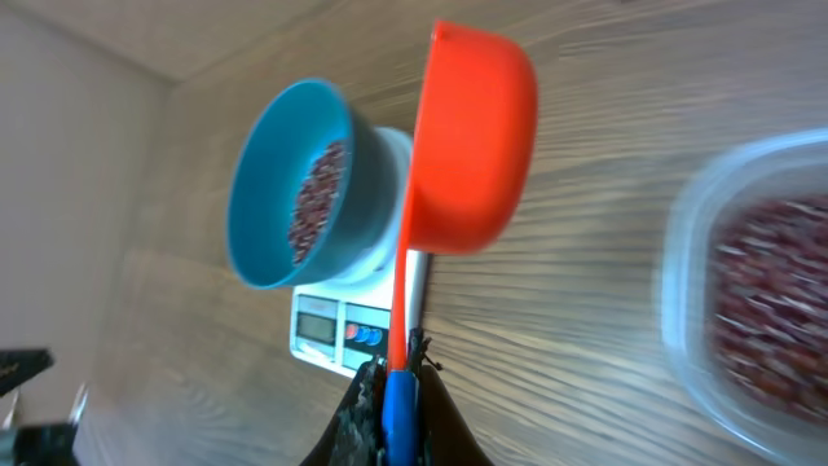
In the wrist view, how should the gripper be shifted to sit in line with the orange scoop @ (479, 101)?
A: 0.7 inches to the right, 2.2 inches up
B: 0.7 inches to the right, 2.2 inches down
Answer: A
which way to nudge the arm for the blue bowl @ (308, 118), left or right
A: right
B: left
Answer: B
How far does the hand have to reach forward to get level with the scale @ (340, 306)?
A: 6.2 inches
B: 22.2 inches
C: 9.5 inches
D: 14.5 inches
Answer: C
how far forward along the tool axis is the orange scoop relative to the finger tips
A: 0.9 inches
B: 1.5 inches
Answer: B
How much up-down offset separates the blue bowl from the TCP's approach line in the tool frame?
Answer: 0.3 inches up.
